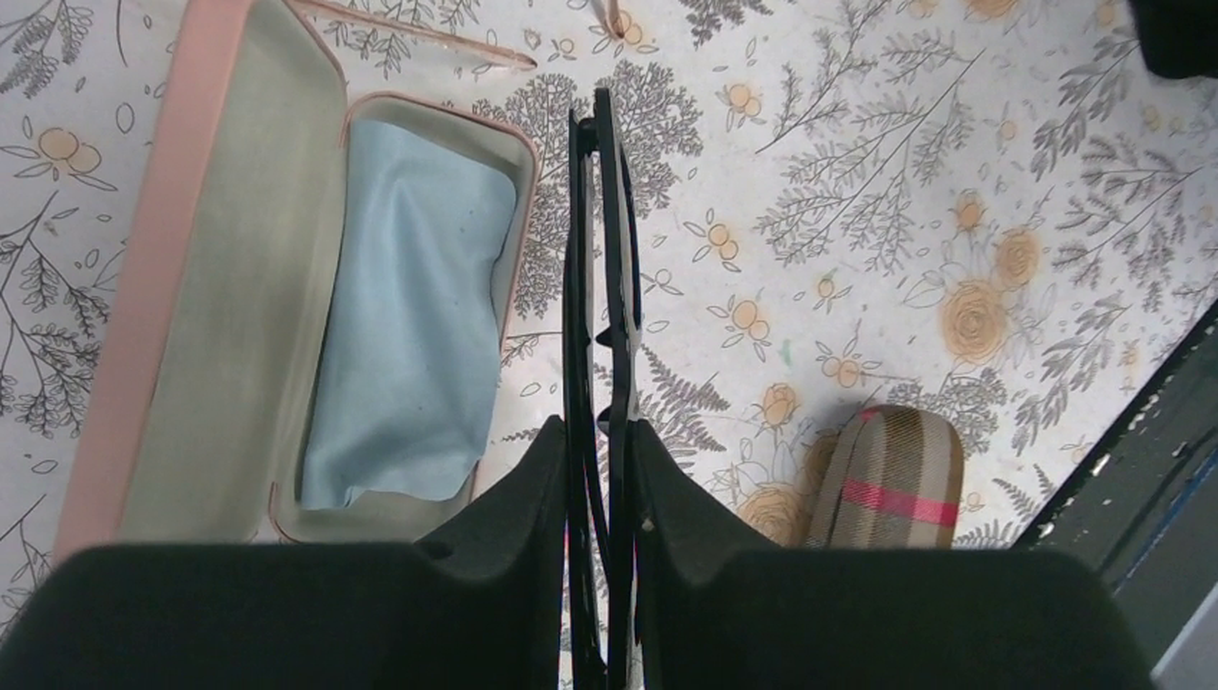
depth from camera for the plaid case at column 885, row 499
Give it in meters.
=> 0.254 meters.
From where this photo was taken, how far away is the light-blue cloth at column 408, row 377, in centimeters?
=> 23.2 centimeters.
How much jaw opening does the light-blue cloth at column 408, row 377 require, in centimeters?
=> 6.1 centimeters.
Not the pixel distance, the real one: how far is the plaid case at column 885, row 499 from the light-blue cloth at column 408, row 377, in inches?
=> 7.8 inches.
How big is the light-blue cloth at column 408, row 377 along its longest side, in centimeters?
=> 12.7 centimeters.
